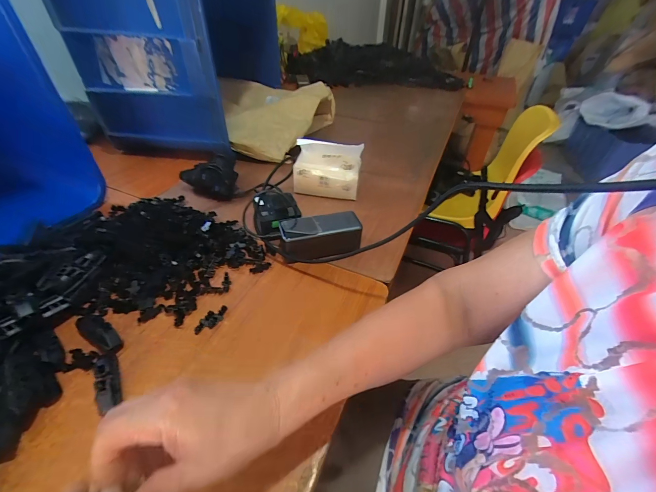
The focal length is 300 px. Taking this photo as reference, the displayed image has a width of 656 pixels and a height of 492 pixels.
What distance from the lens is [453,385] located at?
0.42 meters

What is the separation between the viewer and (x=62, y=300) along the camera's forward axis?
383mm

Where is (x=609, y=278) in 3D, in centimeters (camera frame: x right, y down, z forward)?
(17.9, 2.1, 18.9)

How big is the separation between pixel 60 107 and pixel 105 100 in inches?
9.10

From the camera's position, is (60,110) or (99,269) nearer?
(99,269)

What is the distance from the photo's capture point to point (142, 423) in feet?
0.66

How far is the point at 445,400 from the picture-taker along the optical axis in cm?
38.5

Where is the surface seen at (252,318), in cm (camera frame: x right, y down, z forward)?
(-10.3, 9.8, 40.2)

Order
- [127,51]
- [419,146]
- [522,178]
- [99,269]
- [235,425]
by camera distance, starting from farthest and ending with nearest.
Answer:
[419,146] → [522,178] → [127,51] → [99,269] → [235,425]

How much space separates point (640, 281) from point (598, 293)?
2.2 centimetres

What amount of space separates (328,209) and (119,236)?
364 millimetres

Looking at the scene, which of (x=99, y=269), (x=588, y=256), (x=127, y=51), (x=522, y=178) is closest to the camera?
(x=588, y=256)

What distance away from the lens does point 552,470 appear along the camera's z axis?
16.5 cm

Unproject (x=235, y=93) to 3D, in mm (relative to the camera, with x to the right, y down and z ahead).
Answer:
(-321, -530, 1029)

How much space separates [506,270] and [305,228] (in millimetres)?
285

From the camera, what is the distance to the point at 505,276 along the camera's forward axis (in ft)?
0.87

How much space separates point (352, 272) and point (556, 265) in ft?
0.91

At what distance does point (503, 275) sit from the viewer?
266 millimetres

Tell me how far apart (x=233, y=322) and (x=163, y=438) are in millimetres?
199

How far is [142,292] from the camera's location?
1.363 feet

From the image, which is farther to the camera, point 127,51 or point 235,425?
point 127,51

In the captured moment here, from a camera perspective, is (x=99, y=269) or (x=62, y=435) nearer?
(x=62, y=435)

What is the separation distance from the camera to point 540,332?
0.741 ft
